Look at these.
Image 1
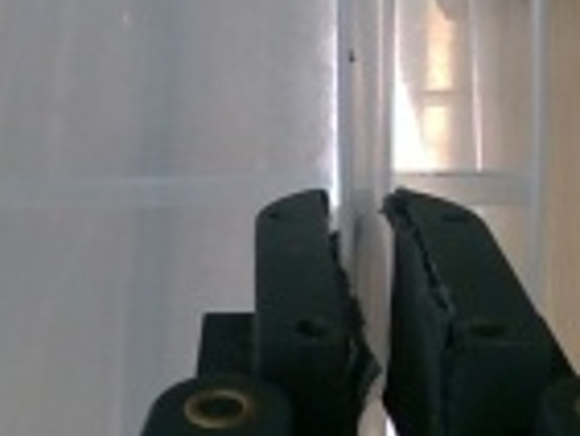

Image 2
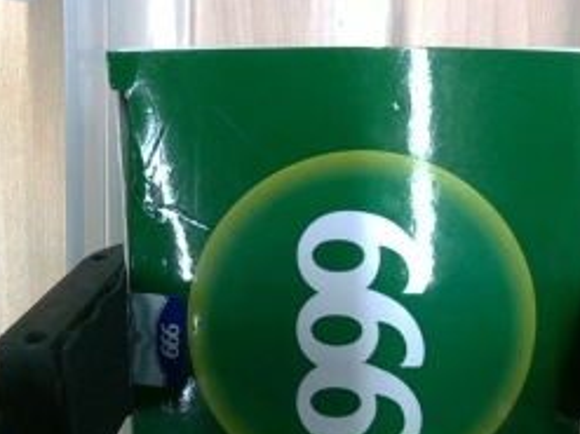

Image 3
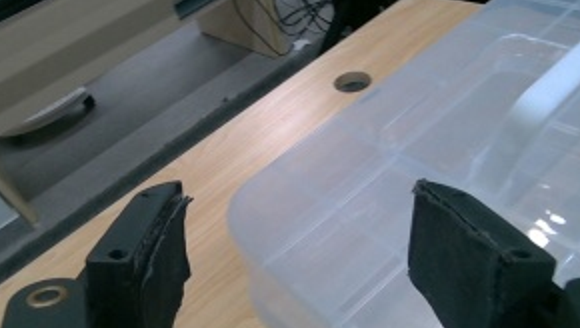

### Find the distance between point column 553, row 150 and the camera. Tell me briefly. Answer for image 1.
Maybe 265 mm.

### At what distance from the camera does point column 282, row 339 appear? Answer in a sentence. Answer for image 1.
I'd say 83 mm.

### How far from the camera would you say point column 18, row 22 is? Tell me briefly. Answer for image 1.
Approximately 235 mm.

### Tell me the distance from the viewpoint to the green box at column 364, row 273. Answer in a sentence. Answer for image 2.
Its depth is about 77 mm.

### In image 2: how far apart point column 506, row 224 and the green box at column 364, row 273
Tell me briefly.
About 23 mm.

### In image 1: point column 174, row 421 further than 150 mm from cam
no

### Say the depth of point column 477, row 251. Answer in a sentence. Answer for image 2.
The camera is 77 mm from point column 477, row 251.

